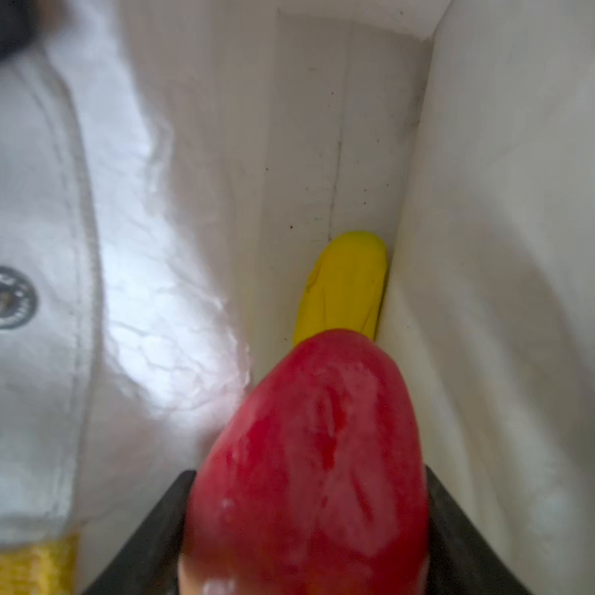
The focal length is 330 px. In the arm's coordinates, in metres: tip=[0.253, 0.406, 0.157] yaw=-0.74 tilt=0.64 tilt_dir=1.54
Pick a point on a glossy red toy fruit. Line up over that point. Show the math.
Glossy red toy fruit: at (313, 465)
Spot straight below the gripper: (301, 485)
Gap right in the picture ≈ 0.012 m
Gap up in the picture ≈ 0.015 m
Picture right, in the arm's axes = (cos(yaw), sin(yaw)) = (cos(-0.74), sin(-0.74)) = (0.738, -0.674)
Picture up, in the arm's axes = (-sin(yaw), cos(yaw)) = (0.674, 0.738)
Move = gap right * picture right + gap up * picture up = 0.012 * (0.738, -0.674) + 0.015 * (0.674, 0.738) = (0.019, 0.003) m
Target = tip + move = (0.253, 0.406) + (0.019, 0.003) = (0.272, 0.409) m
Length of the move = sqrt(0.019^2 + 0.003^2) = 0.019 m
Already lined up (within 0.02 m)? 0.019 < 0.02, so yes
